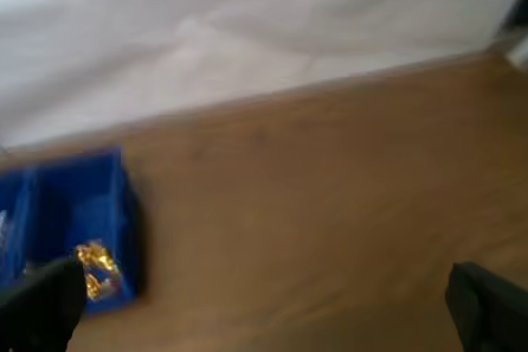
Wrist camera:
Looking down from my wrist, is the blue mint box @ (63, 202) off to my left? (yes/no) Yes.
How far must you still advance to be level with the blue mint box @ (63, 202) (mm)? 292 mm.
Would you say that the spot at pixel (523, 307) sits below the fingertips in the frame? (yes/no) Yes.
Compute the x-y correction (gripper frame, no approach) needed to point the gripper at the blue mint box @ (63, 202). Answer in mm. Left: 251 mm, down: 206 mm.
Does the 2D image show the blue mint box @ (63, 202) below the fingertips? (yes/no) No.
